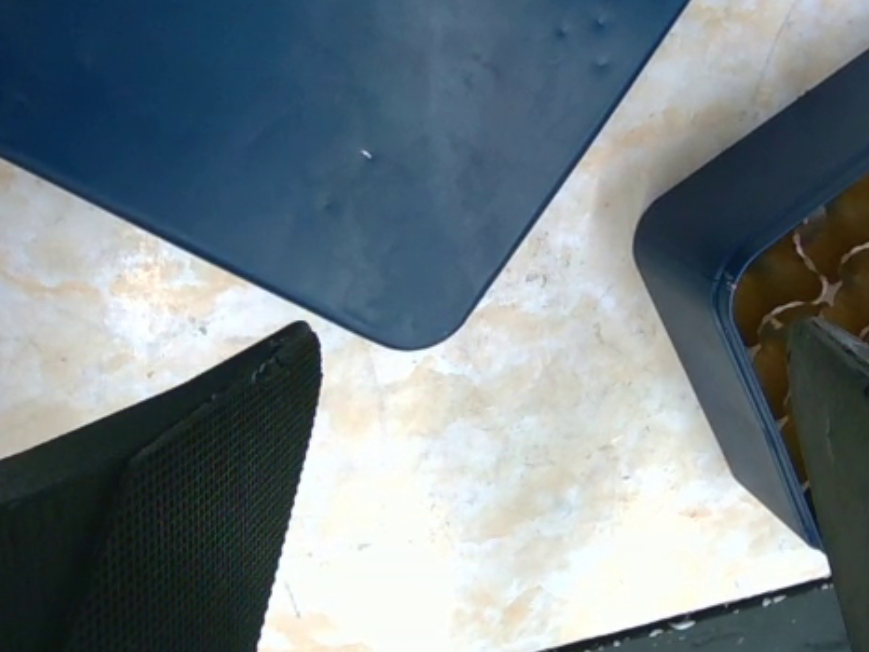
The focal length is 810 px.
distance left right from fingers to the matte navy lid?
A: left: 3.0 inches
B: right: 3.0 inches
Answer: A
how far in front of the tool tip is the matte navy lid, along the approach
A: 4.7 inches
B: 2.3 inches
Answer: A
